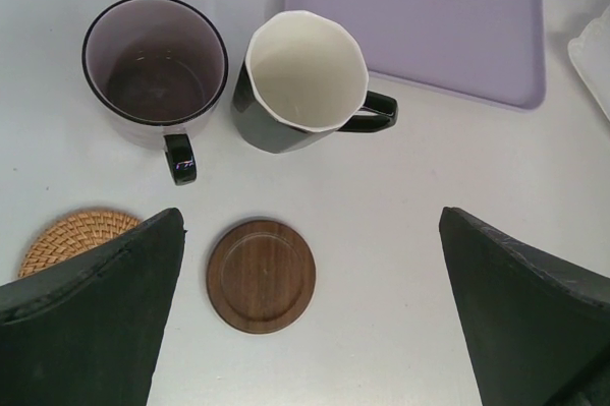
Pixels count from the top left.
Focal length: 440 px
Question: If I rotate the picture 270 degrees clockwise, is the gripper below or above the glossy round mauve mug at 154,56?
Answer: above

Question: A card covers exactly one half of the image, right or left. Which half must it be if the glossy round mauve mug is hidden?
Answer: left

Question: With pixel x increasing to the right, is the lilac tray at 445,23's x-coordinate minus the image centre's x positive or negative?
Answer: positive

